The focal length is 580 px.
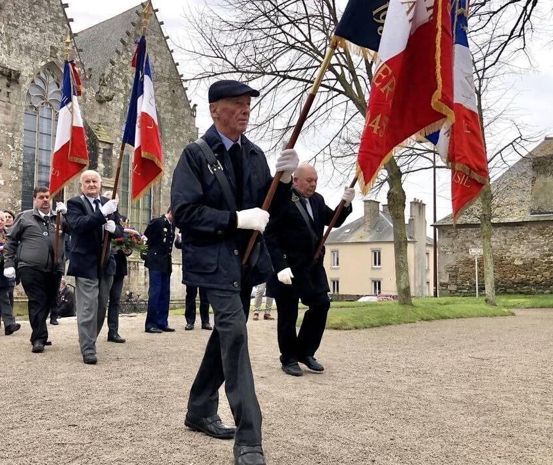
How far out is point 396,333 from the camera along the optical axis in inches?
427

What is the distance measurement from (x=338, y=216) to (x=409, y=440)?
2.85 metres

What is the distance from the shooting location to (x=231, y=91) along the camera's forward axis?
3621 millimetres

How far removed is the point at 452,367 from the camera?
6.89 metres

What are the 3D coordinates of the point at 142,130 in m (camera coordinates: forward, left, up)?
(7.89, 1.81, 1.38)

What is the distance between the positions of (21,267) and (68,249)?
693 millimetres

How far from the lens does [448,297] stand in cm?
2658

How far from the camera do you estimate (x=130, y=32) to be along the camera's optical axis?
27.9 metres

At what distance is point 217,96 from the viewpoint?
3676 mm

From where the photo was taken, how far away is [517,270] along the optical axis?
28.7 m

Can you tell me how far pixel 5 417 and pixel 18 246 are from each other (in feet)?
12.9

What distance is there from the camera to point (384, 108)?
182 inches

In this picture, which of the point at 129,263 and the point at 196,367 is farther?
the point at 129,263

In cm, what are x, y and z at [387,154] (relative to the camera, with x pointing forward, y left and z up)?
(466, -89, 63)

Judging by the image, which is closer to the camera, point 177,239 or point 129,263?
point 177,239

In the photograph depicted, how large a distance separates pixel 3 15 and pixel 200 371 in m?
23.5

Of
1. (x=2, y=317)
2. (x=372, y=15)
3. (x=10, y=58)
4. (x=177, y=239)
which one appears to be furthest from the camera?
(x=10, y=58)

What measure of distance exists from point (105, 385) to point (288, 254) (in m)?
2.17

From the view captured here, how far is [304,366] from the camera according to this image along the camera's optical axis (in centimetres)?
664

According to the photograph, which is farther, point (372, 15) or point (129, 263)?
point (129, 263)

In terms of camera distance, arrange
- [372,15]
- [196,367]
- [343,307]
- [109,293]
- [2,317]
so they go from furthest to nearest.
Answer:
[343,307] → [2,317] → [109,293] → [196,367] → [372,15]

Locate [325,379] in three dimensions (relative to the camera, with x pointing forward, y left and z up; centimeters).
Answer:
(583, -49, -147)

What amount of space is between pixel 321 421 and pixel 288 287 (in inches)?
79.8
